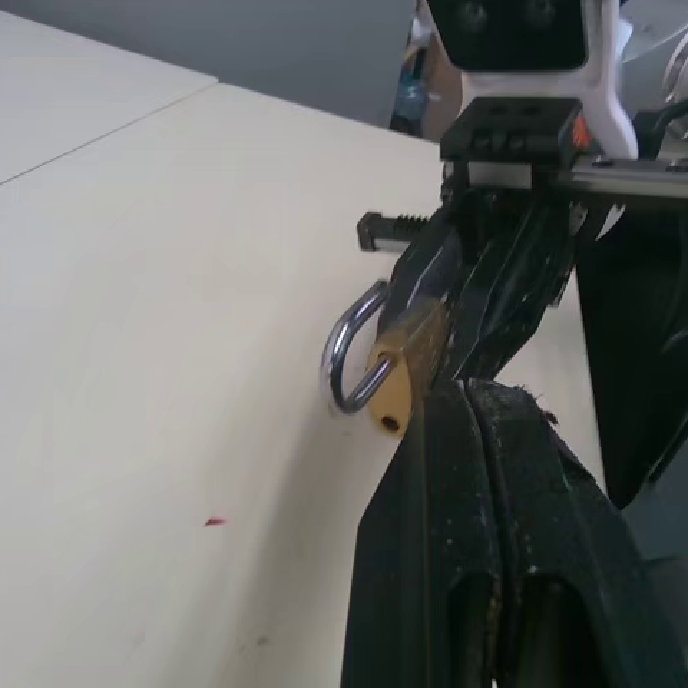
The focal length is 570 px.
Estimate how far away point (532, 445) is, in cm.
7.2
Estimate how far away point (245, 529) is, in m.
0.206
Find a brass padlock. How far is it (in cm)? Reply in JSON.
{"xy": [412, 343], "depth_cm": 11.6}
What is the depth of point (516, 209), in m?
0.154
